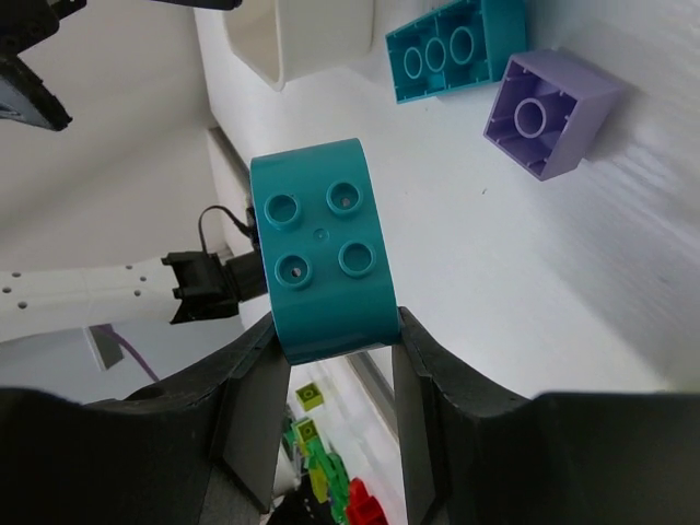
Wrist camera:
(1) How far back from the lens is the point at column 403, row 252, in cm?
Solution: approximately 29.6cm
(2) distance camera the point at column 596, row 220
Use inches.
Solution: approximately 6.3in
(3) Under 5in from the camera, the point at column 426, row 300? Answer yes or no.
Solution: no
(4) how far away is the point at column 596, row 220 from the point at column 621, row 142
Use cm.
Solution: approximately 3.0cm
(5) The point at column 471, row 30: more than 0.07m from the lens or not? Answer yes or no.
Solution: yes
